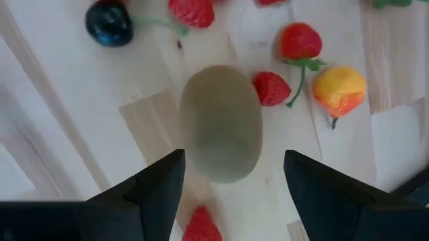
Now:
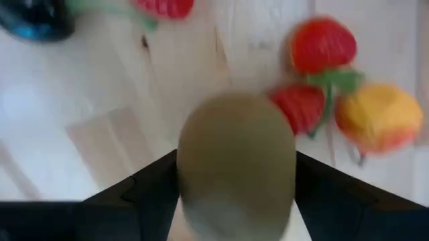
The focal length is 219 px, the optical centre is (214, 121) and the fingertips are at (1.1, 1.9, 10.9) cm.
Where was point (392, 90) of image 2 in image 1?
[347, 71]
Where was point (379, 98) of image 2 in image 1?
[337, 76]
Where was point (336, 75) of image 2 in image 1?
[308, 60]
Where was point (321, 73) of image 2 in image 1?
[298, 59]
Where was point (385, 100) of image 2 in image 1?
[342, 77]
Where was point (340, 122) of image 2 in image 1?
[316, 95]
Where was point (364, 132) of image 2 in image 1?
[330, 100]
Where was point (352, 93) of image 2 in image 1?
[322, 73]
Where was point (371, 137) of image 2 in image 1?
[335, 103]
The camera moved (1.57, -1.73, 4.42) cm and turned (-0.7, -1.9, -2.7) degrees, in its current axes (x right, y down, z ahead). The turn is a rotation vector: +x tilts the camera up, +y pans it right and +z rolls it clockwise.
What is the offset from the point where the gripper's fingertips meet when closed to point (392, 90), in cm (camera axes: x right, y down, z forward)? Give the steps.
In image 1: (347, 71)
Lens distortion: small
Without the rotation = (347, 71) rotated by (0.7, 1.9, 2.7) degrees = (360, 74)
Disparity in x = 360 - 392 = -32 px
Pixels from centre = 360 - 214 = 146 px
Depth = (focal length × move right - pixels from centre × move ahead) / disparity = (219 × 1.57 - 146 × 4.42) / (-32) = (343.83 - 645.32) / (-32) = -301.49 / (-32) = 9.4 cm
Right of the camera = (x - centre x) × depth / focal length = (392 - 214) × 9.4 / 219 = 7.6 cm
Down from the camera = (y - centre y) × depth / focal length = (90 - 121) × 9.4 / 219 = -1.3 cm
From the fingertips = (right, down, depth) - fingertips = (7.6, -1.3, 9.4) - (1.1, 1.9, 10.9) = (6.5, -3.2, -1.5) cm
Between the fingers? no
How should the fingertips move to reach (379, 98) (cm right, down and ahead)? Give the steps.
In image 1: (337, 76)
Lens distortion: small
Without the rotation = (337, 76) rotated by (0.7, 1.9, 2.7) degrees = (349, 78)
Disparity in x = 349 - 379 = -30 px
Pixels from centre = 349 - 214 = 135 px
Depth = (focal length × move right - pixels from centre × move ahead) / disparity = (219 × 1.57 - 135 × 4.42) / (-30) = (343.83 - 596.7) / (-30) = -252.87 / (-30) = 8.4 cm
Right of the camera = (x - centre x) × depth / focal length = (379 - 214) × 8.4 / 219 = 6.3 cm
Down from the camera = (y - centre y) × depth / focal length = (98 - 121) × 8.4 / 219 = -0.9 cm
From the fingertips = (right, down, depth) - fingertips = (6.3, -0.9, 8.4) - (1.1, 1.9, 10.9) = (5.2, -2.8, -2.5) cm
Between the fingers? no
